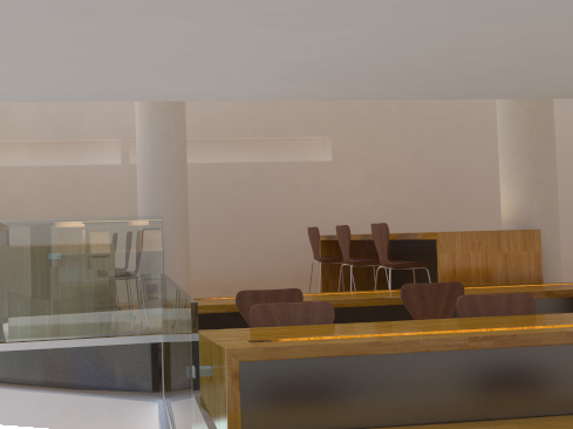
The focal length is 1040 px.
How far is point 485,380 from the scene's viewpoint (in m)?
3.92

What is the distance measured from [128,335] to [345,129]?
480 cm

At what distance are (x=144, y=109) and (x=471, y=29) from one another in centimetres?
752

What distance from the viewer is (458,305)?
4.84 metres

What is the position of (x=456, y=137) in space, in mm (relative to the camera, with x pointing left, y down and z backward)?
(-1815, -825, -11215)

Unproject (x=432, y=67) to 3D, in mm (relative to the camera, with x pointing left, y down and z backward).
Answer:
(-214, -215, -1526)

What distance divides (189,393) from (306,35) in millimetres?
2829

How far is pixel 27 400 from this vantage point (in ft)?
21.2

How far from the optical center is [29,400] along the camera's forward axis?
648 cm

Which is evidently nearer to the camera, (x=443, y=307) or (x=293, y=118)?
(x=443, y=307)

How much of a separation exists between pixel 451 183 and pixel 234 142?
92.9 inches

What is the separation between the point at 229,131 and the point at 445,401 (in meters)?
7.04

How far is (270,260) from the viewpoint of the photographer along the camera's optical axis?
10707 millimetres

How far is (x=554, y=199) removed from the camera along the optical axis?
7958 mm

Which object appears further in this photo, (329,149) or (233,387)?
(329,149)

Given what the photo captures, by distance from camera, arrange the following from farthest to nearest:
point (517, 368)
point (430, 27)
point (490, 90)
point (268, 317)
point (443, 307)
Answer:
point (443, 307) > point (268, 317) > point (517, 368) > point (490, 90) > point (430, 27)

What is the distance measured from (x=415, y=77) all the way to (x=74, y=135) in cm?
898

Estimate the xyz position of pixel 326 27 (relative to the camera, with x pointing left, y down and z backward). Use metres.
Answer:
(-0.05, -0.22, -1.20)

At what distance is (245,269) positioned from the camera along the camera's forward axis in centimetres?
1064

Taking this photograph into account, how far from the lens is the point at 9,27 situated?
1.13 meters

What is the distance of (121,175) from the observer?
10376 millimetres

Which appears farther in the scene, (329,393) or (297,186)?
(297,186)

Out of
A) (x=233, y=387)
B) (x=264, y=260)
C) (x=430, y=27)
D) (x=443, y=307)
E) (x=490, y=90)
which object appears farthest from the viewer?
(x=264, y=260)
